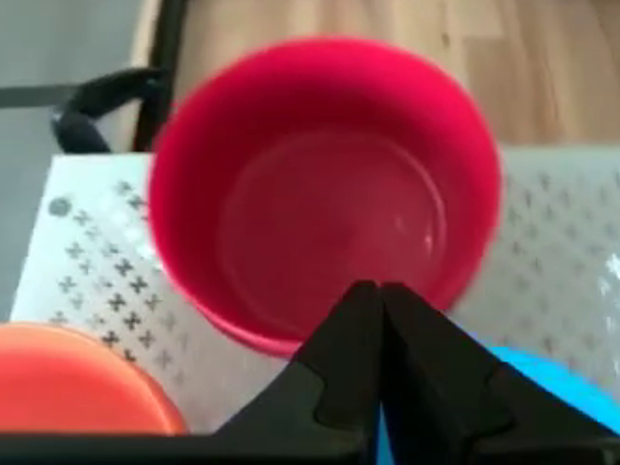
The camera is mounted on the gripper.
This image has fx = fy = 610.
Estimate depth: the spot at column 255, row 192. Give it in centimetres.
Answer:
24.2 centimetres, roughly.
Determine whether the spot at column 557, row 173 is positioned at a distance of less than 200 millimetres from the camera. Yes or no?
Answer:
No.
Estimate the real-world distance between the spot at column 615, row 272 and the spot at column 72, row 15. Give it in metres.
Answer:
It's about 1.737 metres.
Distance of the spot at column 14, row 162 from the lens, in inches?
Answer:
It's 57.4 inches away.
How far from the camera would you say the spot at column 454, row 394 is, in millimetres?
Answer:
Roughly 67 millimetres from the viewpoint.
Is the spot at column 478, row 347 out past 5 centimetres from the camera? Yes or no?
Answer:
Yes.
